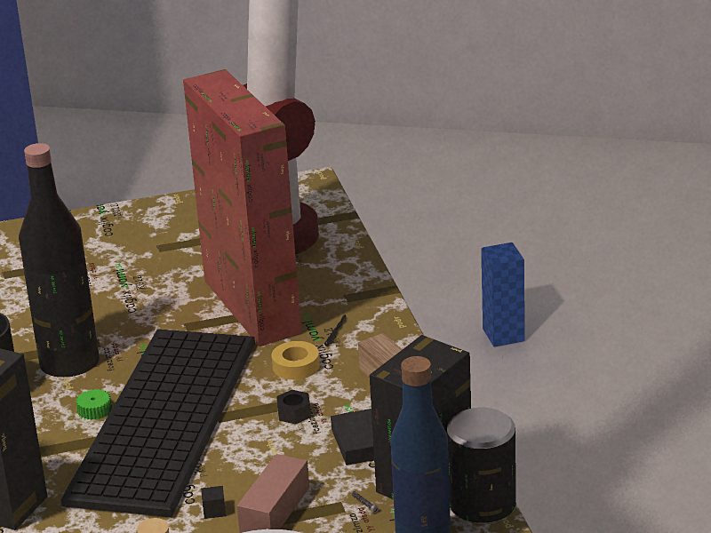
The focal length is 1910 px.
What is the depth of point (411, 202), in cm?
450.8
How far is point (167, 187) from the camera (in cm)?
463.7
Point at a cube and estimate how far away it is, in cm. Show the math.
Position in the image: (213, 502)
Opposite edges: (211, 486), (215, 517)
Size in the image = sqrt((215 - 211)^2 + (517 - 486)^2) = 31 px
Real size: about 3.4 cm
Depth = focal length * real size / size in the image = 1910 * 3.4 / 31 = 209.5 cm
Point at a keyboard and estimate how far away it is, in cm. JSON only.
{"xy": [160, 424], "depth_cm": 225.7}
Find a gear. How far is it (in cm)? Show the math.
Position in the image: (93, 404)
Opposite edges: (76, 407), (111, 401)
Size in the image = sqrt((111 - 76)^2 + (407 - 401)^2) = 36 px
Real size: about 4.1 cm
Depth = focal length * real size / size in the image = 1910 * 4.1 / 36 = 217.5 cm
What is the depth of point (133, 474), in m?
2.17
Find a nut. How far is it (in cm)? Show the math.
Position in the image: (293, 407)
Opposite edges: (277, 408), (309, 405)
Size in the image = sqrt((309 - 277)^2 + (408 - 405)^2) = 32 px
Real size: about 3.8 cm
Depth = focal length * real size / size in the image = 1910 * 3.8 / 32 = 226.8 cm
